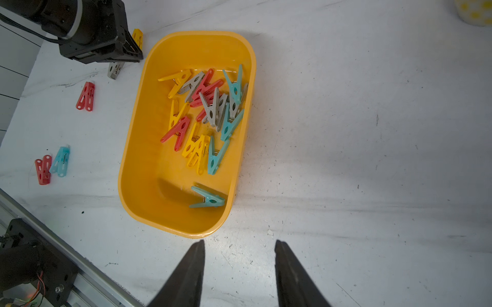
[INFO] the teal clothespin near 214,200 depth along approach from fingertips: 13.8 centimetres
[INFO] remaining stroke from fingertips to the teal-blue clip near 60,161: 23.8 centimetres
[INFO] the teal clothespin near 214,200 left-right offset from the gripper axis: left by 4.1 centimetres
